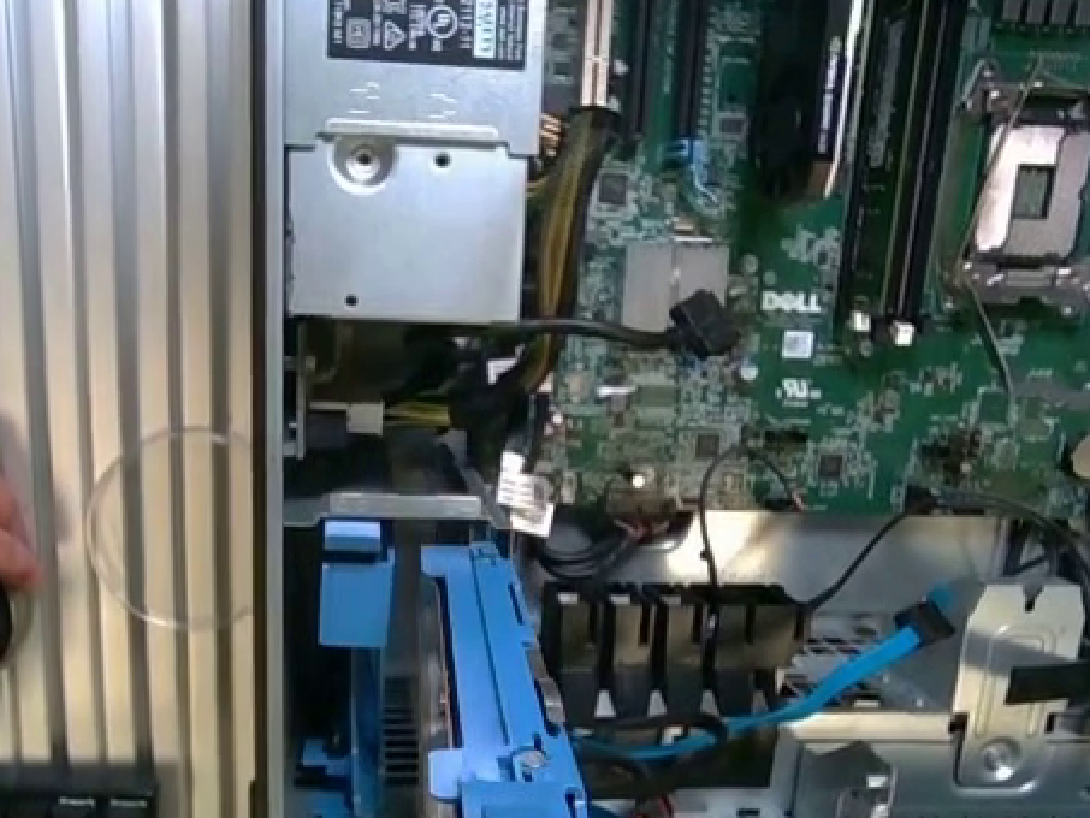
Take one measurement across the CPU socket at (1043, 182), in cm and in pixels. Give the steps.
Real size ~ 9.0 cm
Edges: (1037, 303), (1048, 84)
Apparent size = sqrt((1048 - 1037)**2 + (303 - 84)**2) = 219 px
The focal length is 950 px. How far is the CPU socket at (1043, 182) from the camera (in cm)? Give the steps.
Distance = focal length * real size / apparent size = 950 * 9.0 / 219 = 39.0 cm
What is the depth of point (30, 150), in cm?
39.5
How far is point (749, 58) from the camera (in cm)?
38.3
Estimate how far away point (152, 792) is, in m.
0.447
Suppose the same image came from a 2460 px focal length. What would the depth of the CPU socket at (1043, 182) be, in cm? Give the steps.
Distance = focal length * real size / apparent size = 2460 * 9.0 / 219 = 101.1 cm
